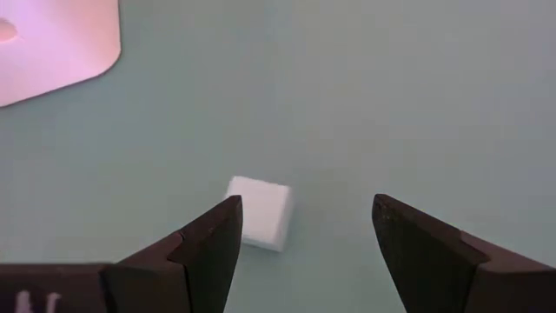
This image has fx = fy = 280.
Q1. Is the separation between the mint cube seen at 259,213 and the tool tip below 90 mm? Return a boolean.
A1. true

